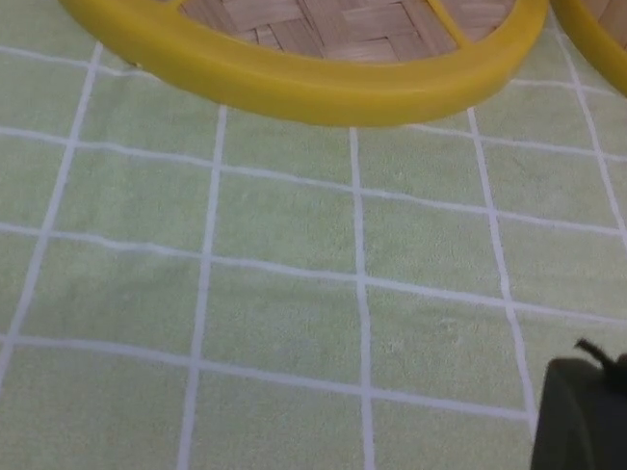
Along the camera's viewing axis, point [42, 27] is 12.2 in out.
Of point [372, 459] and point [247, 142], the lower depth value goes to point [372, 459].
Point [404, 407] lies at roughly 9.6 in from the camera.
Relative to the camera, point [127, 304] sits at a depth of 9.5 in.
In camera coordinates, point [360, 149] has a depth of 12.1 in.
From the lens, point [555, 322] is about 10.9 in away.
